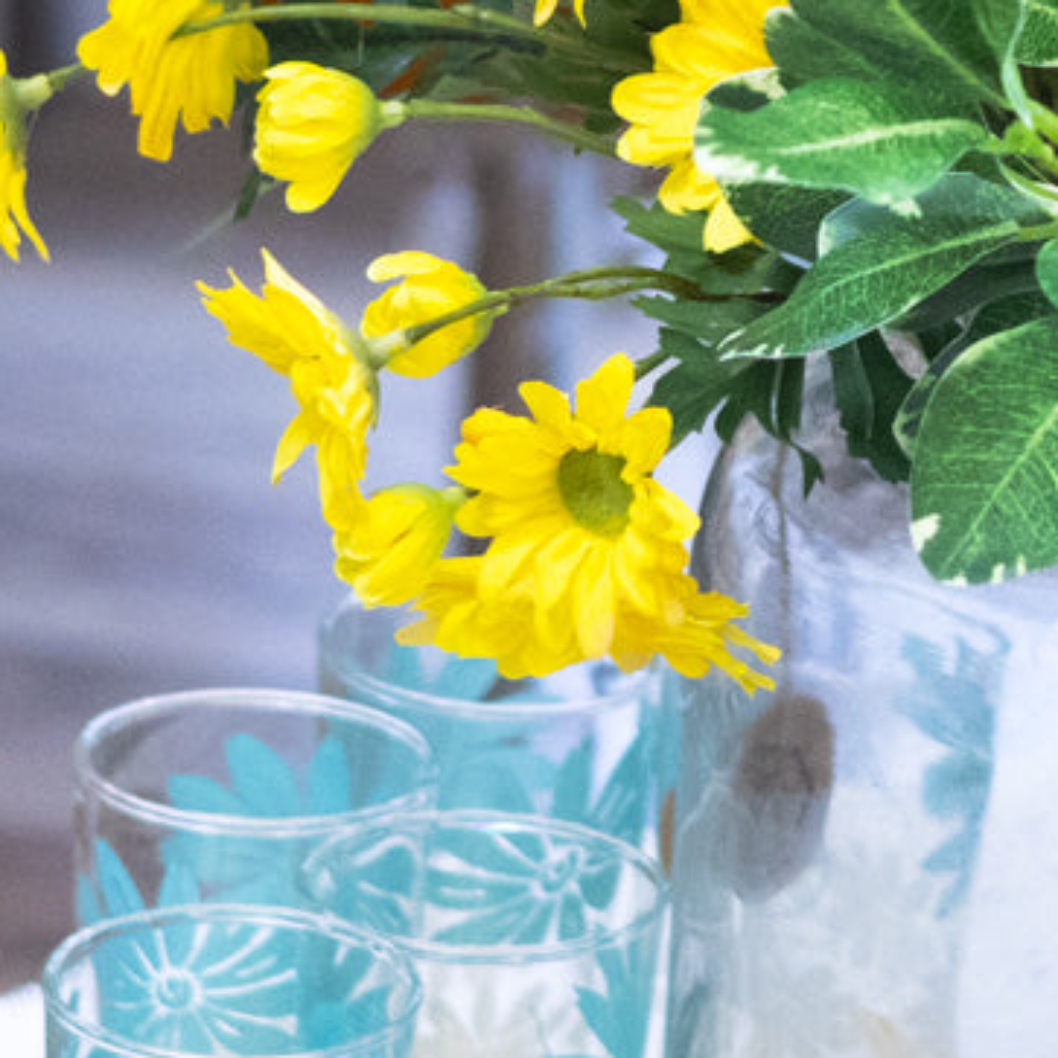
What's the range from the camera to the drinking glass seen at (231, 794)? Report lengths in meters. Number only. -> 1.155
